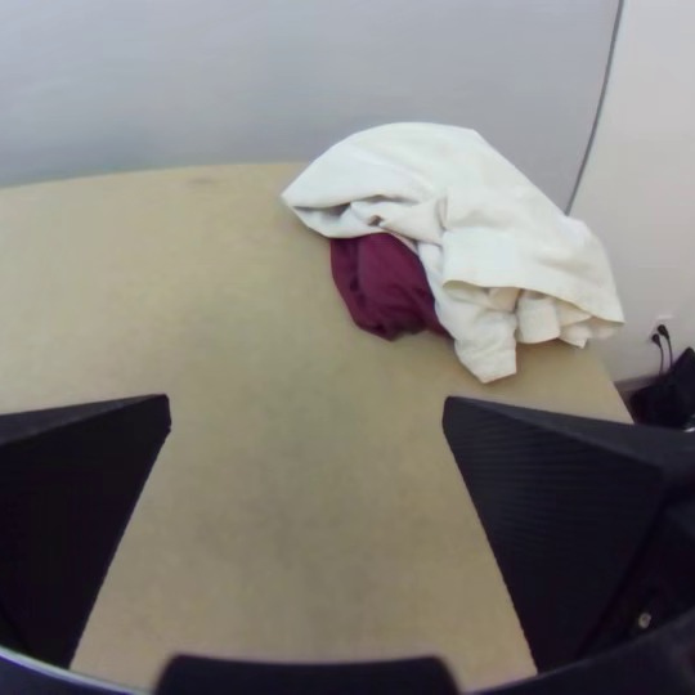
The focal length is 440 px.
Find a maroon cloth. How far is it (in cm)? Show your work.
Pixel: (375, 264)
Edge pixels: (345, 302), (423, 274)
Size in the image = √((423 - 345)² + (302 - 274)²) = 83 px
True size ≈ 5.9 cm
Distance from the camera = focal length × true size / size in the image = 440 × 5.9 / 83 = 31.3 cm
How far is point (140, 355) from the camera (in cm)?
27.9
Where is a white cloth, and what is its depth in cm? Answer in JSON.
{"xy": [413, 182], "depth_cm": 31.7}
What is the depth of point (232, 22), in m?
0.49
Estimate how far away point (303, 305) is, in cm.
32.1
